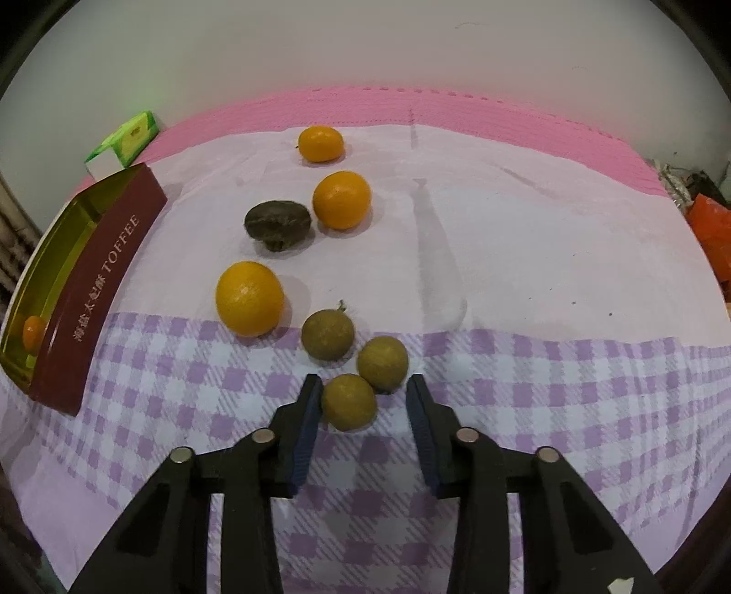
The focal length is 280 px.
**Question:** Estimate the distance between the camera and the point at (347, 95). Give it in centimeters.
**Answer:** 31.4 centimetres.

**Question:** Tell me the distance between the camera and the point at (503, 263). Give it in centimeters.
**Answer:** 16.3 centimetres.

**Question:** Give me the depth of the point at (239, 197). Give it in centimeters.
**Answer:** 20.9 centimetres.

**Question:** What is the depth value of the point at (309, 528)? Give it in centimeters.
**Answer:** 9.9 centimetres.

**Question:** Please report the distance between the lens and the point at (491, 447). Give it in centimeters.
**Answer:** 6.9 centimetres.

**Question:** How far from the camera would you say the point at (500, 428) is? Give it in centimeters.
**Answer:** 11.4 centimetres.

**Question:** Please report the distance between the lens and the point at (431, 367). Give it in centimeters.
**Answer:** 13.5 centimetres.

